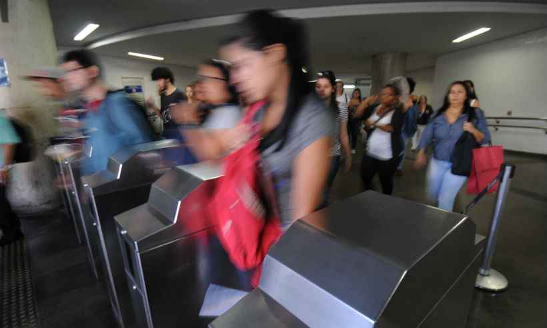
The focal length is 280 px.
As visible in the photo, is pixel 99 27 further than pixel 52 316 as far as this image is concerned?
Yes

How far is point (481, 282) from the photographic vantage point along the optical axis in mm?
1753

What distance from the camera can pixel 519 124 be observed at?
642 centimetres

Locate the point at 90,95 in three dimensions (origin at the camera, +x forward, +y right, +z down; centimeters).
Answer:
(152, -99, -37)

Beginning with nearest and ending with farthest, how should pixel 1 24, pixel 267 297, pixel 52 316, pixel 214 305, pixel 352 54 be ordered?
pixel 267 297, pixel 214 305, pixel 52 316, pixel 1 24, pixel 352 54

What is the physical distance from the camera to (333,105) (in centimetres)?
198

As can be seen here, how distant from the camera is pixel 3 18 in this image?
2.79 metres

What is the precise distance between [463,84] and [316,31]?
4941mm

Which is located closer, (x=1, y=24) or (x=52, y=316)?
(x=52, y=316)

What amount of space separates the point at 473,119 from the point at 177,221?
6.68ft

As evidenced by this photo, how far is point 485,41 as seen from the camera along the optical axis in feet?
23.1

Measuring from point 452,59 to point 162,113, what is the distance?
28.4ft

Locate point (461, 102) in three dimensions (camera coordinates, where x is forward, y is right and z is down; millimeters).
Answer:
(1957, 1313, -430)

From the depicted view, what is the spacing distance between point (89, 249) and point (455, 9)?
20.2 feet

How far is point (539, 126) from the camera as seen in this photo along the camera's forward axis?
5.96 metres

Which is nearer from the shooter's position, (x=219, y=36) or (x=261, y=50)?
(x=261, y=50)

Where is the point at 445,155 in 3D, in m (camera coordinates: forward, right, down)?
(1.97, 1.21, -0.06)

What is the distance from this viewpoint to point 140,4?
491cm

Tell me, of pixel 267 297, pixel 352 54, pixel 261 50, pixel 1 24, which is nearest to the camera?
pixel 267 297

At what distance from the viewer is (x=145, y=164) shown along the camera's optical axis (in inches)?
55.2

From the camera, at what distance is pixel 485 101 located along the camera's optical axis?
286 inches

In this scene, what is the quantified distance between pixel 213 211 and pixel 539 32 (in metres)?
8.15

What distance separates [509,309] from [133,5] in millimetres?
6247
